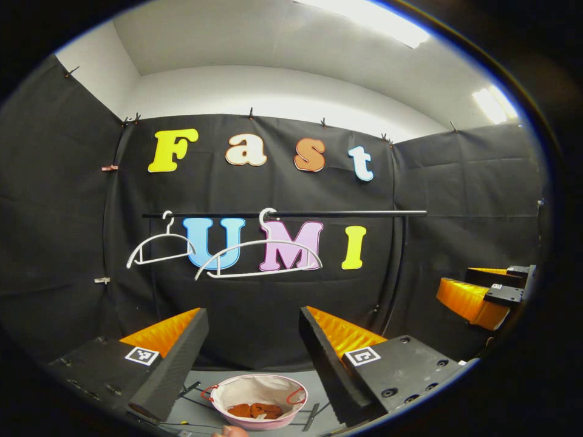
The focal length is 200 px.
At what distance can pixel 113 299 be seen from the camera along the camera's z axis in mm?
692

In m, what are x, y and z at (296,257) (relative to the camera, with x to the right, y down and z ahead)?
(0.033, 0.242, 1.059)

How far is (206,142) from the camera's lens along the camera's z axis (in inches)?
39.51

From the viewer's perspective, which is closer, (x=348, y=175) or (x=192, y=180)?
(x=192, y=180)

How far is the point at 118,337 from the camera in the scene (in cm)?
60.8

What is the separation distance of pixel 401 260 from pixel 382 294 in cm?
104.0

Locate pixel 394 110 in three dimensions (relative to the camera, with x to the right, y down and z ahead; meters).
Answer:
(1.240, -1.346, 1.632)

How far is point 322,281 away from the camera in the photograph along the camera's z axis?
3.600 ft

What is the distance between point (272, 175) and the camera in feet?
3.563

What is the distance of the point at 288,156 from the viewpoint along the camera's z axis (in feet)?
3.645

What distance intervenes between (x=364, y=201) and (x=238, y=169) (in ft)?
2.681

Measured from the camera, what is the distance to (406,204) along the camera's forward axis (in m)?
1.167

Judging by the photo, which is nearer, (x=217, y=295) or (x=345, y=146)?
(x=217, y=295)

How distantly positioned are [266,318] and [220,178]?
3.149 feet

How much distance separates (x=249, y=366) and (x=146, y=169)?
1612 millimetres

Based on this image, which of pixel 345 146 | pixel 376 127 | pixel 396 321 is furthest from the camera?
pixel 376 127

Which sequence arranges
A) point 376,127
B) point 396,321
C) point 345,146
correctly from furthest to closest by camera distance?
point 376,127 → point 345,146 → point 396,321

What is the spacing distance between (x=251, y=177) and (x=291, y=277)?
0.677 m

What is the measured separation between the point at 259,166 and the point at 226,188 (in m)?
0.242

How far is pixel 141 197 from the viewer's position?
86.1 cm

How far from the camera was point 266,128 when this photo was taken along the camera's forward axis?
110.9 cm

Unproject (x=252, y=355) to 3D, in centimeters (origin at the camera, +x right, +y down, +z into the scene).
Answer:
(-19.6, 101.4, 94.3)

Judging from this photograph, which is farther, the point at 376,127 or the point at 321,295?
the point at 376,127
